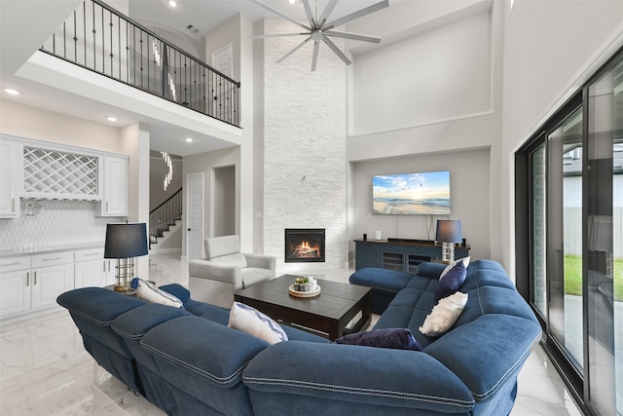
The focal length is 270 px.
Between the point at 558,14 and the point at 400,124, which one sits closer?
the point at 558,14

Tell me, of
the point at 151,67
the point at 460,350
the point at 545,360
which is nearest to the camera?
the point at 460,350

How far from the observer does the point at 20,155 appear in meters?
3.51

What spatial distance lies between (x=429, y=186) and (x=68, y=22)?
266 inches

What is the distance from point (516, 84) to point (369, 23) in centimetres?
381

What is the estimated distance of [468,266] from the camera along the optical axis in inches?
112

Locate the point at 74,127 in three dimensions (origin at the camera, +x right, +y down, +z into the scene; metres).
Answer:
(-3.67, -1.25, 4.20)

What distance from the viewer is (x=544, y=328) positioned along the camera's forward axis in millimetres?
2746

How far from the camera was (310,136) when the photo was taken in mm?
6199

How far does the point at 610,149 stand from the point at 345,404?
6.44ft

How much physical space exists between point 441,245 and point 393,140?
7.57 ft

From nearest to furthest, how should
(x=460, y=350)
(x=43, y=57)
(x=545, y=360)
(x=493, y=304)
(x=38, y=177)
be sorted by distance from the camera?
(x=460, y=350), (x=493, y=304), (x=545, y=360), (x=43, y=57), (x=38, y=177)

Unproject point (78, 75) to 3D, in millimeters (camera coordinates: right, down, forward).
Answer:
(-2980, -1692, 3463)

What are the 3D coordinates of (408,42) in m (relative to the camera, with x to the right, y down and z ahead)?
(2.08, -3.56, 5.82)

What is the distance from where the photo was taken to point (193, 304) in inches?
99.3

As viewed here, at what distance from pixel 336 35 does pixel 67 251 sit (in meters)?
4.56

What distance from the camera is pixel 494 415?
123cm

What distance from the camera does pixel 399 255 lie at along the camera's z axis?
550 centimetres

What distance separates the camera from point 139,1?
5.80 metres

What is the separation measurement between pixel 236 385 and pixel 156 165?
10397 mm

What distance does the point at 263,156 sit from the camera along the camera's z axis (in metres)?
6.04

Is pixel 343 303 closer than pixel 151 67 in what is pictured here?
Yes

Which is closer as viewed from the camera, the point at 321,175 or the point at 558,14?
the point at 558,14
